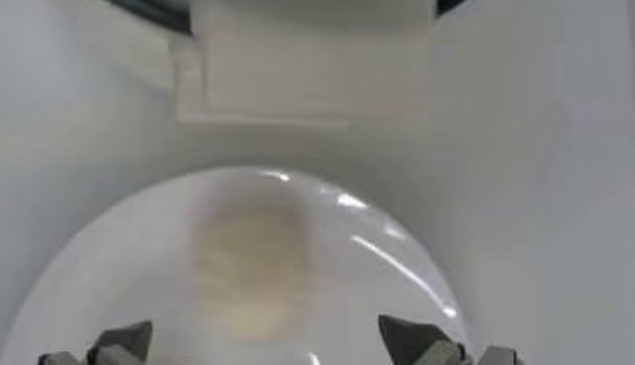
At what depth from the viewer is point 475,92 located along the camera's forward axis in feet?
1.388

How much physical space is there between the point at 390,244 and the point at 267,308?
9.3cm

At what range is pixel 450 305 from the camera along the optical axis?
0.388 m

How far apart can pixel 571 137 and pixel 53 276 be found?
378 mm

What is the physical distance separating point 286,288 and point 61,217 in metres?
0.155

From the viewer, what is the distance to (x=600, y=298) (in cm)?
43.6

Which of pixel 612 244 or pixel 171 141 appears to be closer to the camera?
pixel 171 141

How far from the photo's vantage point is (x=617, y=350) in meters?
0.437

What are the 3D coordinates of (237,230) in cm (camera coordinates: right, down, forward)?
(-5.3, 3.2, 36.1)

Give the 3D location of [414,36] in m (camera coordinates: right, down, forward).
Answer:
(0.032, -0.049, 0.194)

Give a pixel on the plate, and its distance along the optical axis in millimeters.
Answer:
[71,321], 326 millimeters

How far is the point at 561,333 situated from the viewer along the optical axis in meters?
0.426

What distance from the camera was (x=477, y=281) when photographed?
412mm

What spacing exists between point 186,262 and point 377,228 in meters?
0.128

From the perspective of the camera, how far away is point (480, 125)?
0.422m

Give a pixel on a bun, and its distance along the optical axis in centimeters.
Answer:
(249,269), 36.4 centimeters

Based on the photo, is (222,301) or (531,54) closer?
(222,301)

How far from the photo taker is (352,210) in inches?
14.63

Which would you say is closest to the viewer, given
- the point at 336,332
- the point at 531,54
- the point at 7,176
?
the point at 7,176
